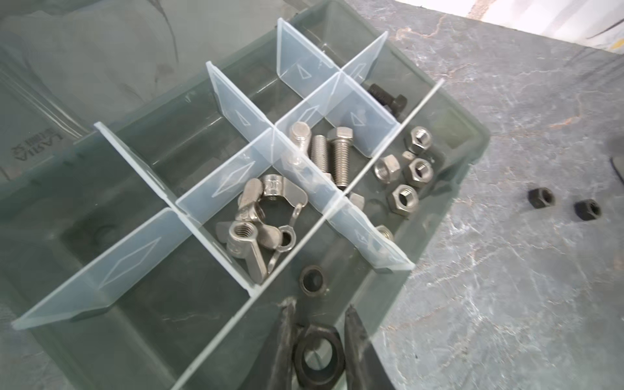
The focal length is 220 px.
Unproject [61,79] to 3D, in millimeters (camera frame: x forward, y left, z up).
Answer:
(176, 208, 85)

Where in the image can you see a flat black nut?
(318, 354)

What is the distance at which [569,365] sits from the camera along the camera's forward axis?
0.20m

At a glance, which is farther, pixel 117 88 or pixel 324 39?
pixel 324 39

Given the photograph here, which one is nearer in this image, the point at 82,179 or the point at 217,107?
the point at 82,179

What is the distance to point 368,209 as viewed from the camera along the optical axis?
0.659 feet

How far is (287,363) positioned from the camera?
0.07 m

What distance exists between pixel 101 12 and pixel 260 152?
21.5 cm

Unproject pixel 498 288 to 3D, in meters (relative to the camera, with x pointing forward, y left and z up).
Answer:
(0.206, -0.170, -0.085)

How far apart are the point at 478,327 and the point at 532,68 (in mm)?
371

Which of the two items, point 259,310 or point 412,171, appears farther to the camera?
point 412,171

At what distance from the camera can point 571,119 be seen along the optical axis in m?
0.31

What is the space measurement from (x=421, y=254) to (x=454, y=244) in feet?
0.29

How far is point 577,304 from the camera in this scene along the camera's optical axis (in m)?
0.22

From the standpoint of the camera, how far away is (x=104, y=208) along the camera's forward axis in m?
0.16

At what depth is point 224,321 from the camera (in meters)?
0.15

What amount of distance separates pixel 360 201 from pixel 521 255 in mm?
187

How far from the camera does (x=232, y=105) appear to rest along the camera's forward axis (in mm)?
164

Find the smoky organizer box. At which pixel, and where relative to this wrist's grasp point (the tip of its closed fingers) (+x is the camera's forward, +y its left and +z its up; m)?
[437,216], offset (0.067, -0.088, 0.034)
